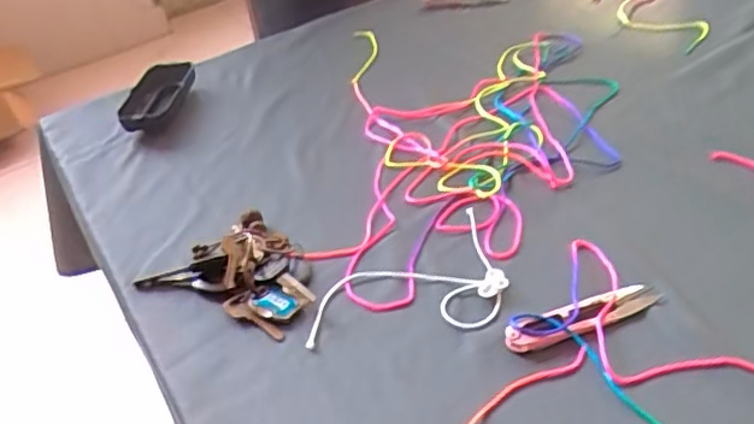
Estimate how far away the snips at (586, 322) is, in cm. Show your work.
Edge pixels: (504, 343), (658, 293)
Real size ≈ 9.9 cm
Apparent size = √((658 - 504)² + (343 - 293)²) = 162 px
Focal length ≈ 700 px
Depth = focal length × real size / apparent size = 700 × 9.9 / 162 = 42.8 cm
